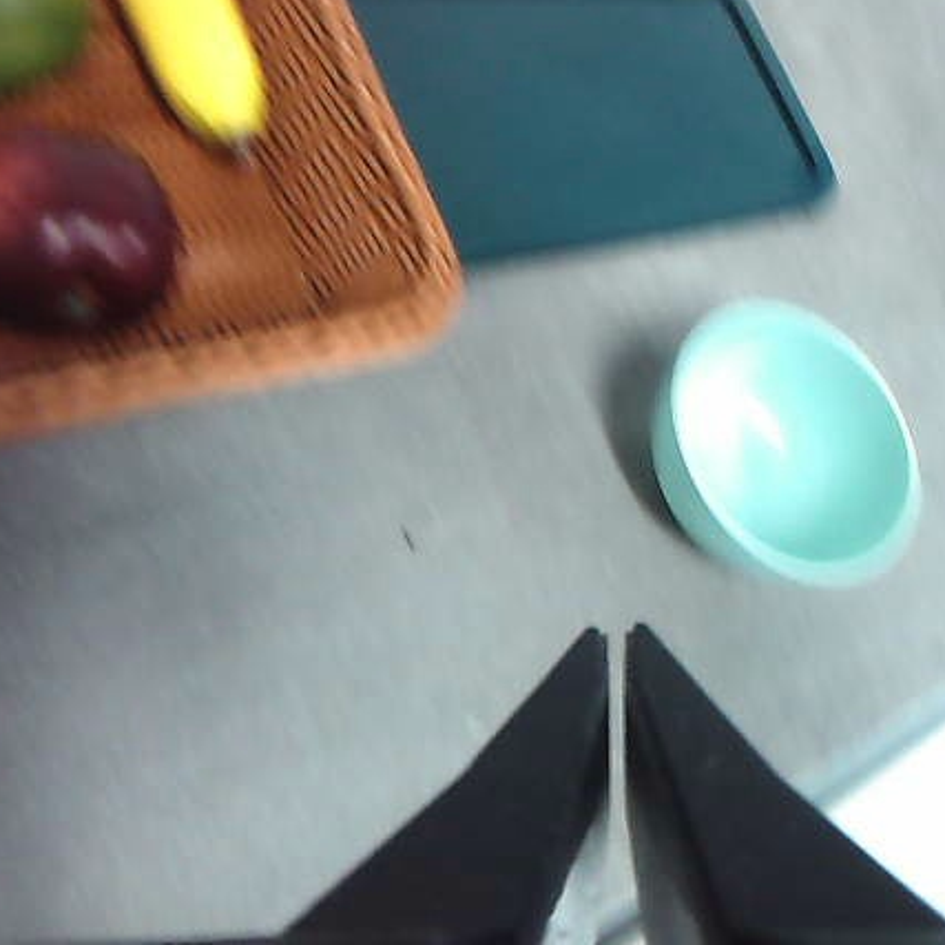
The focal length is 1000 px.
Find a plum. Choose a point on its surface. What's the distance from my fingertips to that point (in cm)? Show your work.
Where the fingertips would meet: pixel (627, 656), depth ≈ 12.3 cm
Plum: pixel (65, 233), depth ≈ 30.1 cm
Ahead = object depth − fingertip depth = 30.1 − 12.3 = 17.8 cm
Right of the fingertips ≈ -16.6 cm
Down from the fingertips ≈ -8.4 cm
Total distance = √(ahead² + right² + down²) = √(17.8² + (-16.6)² + (-8.4)²) = 25.7 cm
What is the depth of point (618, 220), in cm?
48.7
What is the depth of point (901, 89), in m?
0.645
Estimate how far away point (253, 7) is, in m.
0.404
